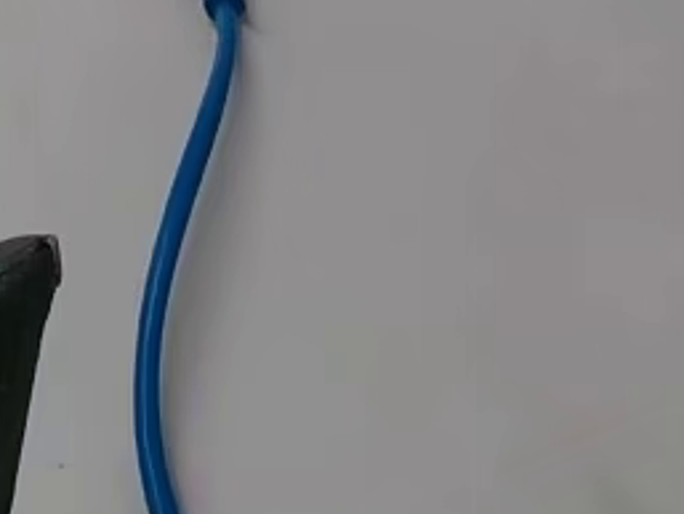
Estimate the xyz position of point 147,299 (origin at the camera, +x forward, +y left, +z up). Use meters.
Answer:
(0.191, 0.035, -0.008)

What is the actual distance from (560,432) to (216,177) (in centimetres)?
8.4

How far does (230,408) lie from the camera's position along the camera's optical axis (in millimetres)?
186

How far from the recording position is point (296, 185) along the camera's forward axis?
0.216 meters

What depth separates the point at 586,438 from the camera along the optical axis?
0.610 feet

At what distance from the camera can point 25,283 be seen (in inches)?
3.67

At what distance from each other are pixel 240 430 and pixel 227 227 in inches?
1.71

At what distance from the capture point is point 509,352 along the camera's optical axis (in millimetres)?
197

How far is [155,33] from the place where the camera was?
0.237 metres

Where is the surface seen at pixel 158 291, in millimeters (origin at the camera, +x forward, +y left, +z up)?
(192, 33, -6)

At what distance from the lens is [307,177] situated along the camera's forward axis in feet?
0.713

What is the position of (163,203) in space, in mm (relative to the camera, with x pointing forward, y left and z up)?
(210, 36, 11)

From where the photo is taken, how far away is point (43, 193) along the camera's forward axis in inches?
8.26

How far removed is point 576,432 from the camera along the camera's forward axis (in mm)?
187
